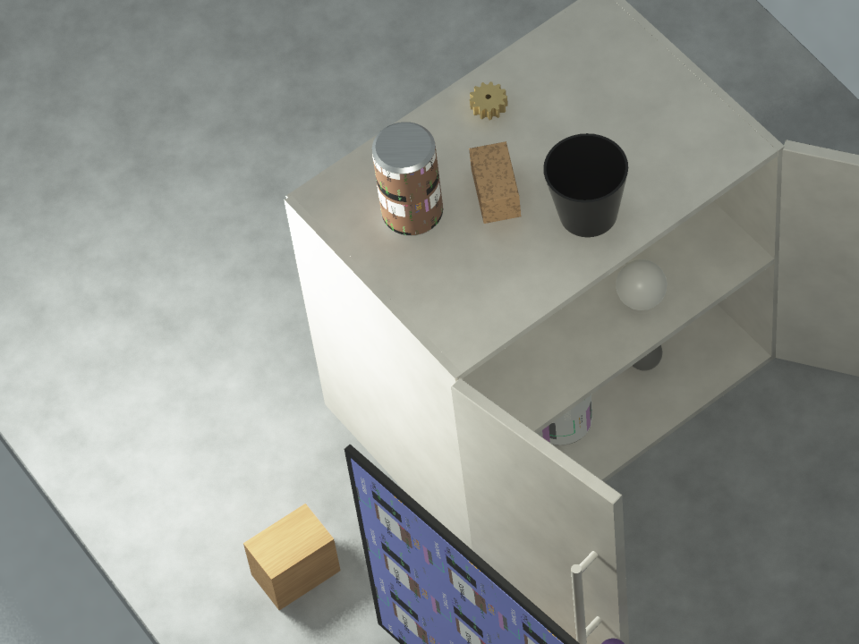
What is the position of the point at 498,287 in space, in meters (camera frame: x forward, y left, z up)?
(3.261, -0.073, 0.036)

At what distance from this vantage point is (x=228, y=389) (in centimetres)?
371.9

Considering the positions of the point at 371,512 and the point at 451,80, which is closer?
the point at 371,512

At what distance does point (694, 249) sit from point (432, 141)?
1.419ft

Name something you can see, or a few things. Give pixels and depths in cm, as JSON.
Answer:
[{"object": "box", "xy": [495, 182], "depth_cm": 328.5}, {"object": "cup", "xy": [586, 182], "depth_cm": 330.8}]

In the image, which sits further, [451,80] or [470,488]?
[451,80]

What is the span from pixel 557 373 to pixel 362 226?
0.294 metres

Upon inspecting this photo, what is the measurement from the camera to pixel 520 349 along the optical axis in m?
3.462

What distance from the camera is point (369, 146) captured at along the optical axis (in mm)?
3374

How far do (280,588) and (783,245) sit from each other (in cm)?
68.6

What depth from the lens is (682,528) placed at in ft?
11.714

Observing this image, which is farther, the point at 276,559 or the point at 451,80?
the point at 451,80

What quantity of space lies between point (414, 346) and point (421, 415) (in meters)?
0.148

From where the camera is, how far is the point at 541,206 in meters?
3.313

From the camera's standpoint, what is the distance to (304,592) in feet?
11.673

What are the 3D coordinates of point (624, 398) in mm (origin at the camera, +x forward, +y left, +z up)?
(3659, -229, -90)

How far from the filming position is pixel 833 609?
349.9 centimetres

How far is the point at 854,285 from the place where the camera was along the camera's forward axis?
11.495 ft
